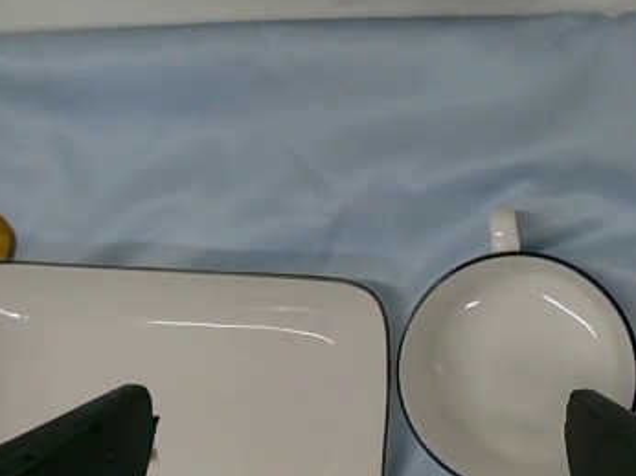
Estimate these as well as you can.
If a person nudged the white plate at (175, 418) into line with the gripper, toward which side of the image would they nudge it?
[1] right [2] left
[1]
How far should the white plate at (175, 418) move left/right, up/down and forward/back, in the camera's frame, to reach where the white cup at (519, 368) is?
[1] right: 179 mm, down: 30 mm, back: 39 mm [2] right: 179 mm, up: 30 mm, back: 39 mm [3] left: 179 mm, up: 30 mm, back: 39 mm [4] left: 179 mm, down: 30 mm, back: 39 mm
[2]
